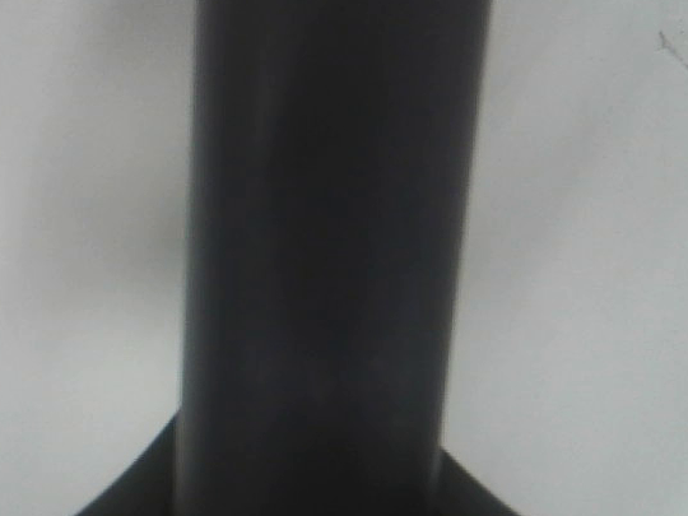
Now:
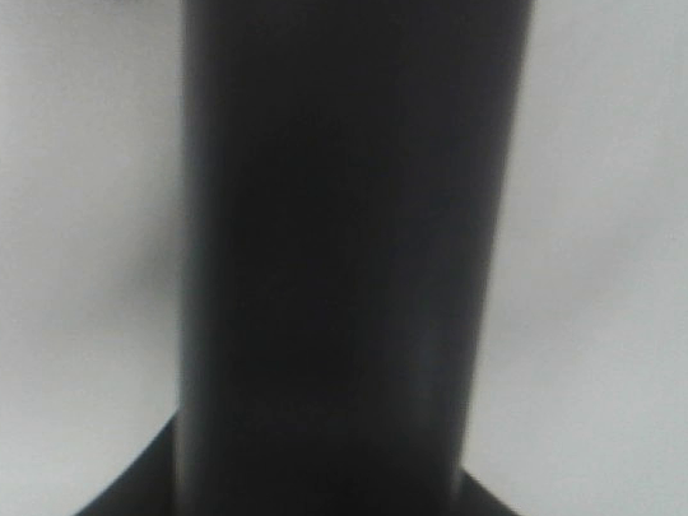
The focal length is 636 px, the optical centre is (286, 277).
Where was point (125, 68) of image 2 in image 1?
out of view
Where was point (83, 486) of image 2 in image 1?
out of view
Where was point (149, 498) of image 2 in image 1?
on the gripper
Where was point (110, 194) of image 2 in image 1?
out of view
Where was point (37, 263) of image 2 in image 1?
out of view
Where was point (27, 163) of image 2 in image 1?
out of view
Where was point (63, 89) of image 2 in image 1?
out of view
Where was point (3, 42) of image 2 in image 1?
out of view
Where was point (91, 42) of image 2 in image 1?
out of view
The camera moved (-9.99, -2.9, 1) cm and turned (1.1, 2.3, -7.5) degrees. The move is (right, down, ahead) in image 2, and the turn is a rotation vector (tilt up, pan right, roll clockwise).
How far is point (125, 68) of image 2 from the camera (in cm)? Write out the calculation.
Same point in image 1: out of view, so can't triangulate
Depth by eye ≈ 13.0 cm
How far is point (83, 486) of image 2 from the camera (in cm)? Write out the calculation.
Same point in image 1: out of view, so can't triangulate
Depth by eye ≈ 16.0 cm
